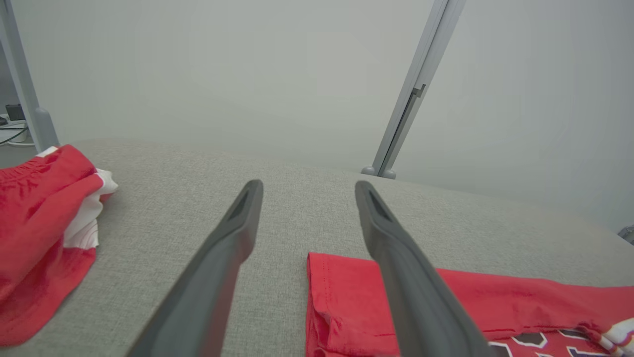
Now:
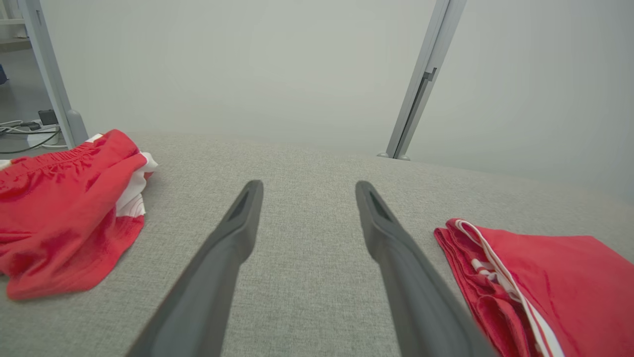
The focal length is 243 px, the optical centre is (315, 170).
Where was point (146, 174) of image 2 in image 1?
[104, 197]
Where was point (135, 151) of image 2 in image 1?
[91, 172]
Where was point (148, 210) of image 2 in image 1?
[103, 240]
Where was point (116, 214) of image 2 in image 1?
[63, 245]
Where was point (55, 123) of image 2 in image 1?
[23, 119]
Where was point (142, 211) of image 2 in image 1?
[95, 242]
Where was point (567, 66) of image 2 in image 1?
[552, 90]
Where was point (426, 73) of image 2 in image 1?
[415, 89]
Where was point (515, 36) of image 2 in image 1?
[503, 58]
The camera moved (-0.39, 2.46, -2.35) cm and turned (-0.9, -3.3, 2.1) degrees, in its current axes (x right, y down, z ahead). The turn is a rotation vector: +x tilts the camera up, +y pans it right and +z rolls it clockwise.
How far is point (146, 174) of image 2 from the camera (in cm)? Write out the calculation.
Match in image 1: (104, 197)
Lens distortion: small
Without the rotation = (104, 197) rotated by (0.9, 3.3, -2.1) degrees = (129, 199)
Shift in y = 199 - 174 = 25 px
Pixels from centre = 199 - 170 = 29 px
Depth = (focal length × move down - pixels from centre × move ahead) / shift = (243 × 2.46 - 29 × (-2.35)) / 25 = (597.78 - (-68.15)) / 25 = 665.93 / 25 = 26.6 cm
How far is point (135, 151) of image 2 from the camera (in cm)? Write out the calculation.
Match in image 1: (91, 172)
Lens distortion: too large to triangulate
Estimated depth ≈ 25.3 cm
